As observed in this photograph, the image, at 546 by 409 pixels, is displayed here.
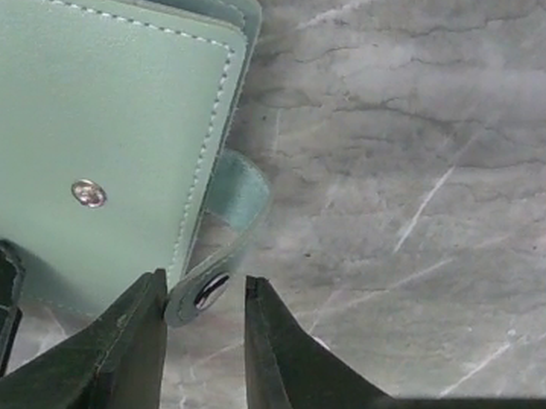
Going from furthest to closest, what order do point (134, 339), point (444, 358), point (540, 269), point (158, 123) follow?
1. point (444, 358)
2. point (540, 269)
3. point (158, 123)
4. point (134, 339)

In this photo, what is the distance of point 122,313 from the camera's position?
4.38 inches

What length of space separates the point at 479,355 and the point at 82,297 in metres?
0.120

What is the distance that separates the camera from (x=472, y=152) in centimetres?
15.8

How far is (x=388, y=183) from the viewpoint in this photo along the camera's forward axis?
0.166m

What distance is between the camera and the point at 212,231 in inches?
7.19

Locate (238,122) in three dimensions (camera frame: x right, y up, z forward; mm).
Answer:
(-9, 20, 158)

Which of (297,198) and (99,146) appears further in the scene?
(297,198)

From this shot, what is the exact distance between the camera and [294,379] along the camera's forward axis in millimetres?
85

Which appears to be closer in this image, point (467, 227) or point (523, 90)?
point (523, 90)

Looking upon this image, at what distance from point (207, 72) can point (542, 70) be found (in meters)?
0.071

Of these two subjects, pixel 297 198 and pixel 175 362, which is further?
pixel 175 362

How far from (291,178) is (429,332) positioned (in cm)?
7.0

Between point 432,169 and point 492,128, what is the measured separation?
0.67 inches

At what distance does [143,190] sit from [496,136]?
0.081m

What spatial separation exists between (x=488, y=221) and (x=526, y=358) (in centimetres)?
5.8

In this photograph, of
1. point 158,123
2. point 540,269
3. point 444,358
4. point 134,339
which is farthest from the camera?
point 444,358

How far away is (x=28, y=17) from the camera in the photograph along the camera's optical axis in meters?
0.122

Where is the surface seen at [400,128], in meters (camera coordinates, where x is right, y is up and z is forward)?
(0.029, 0.018, 0.155)

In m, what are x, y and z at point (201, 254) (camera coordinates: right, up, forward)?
(-0.021, -0.014, 0.189)

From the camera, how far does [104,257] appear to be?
0.167 meters

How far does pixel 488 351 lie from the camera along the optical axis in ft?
0.671

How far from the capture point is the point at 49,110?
0.450 ft
